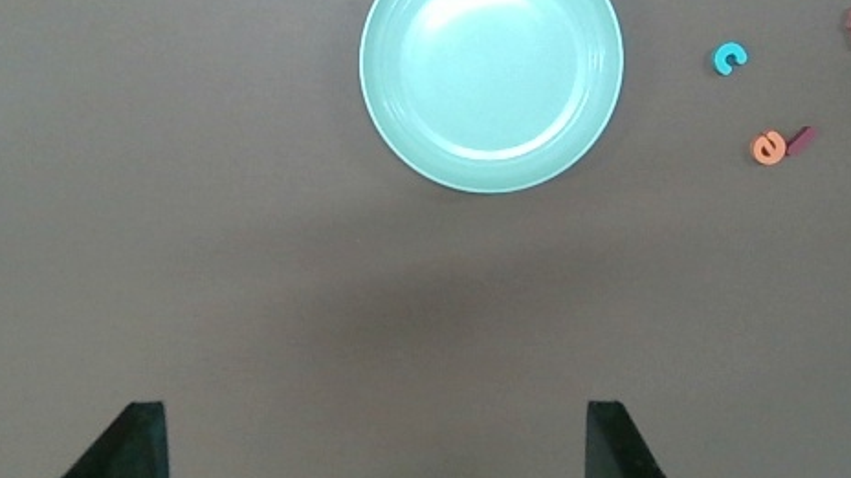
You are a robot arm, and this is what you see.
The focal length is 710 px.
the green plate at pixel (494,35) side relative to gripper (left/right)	right
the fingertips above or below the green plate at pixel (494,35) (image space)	below
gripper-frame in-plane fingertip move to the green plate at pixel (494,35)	0.06 metres right, 0.12 metres up
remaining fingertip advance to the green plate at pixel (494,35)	0.39 metres
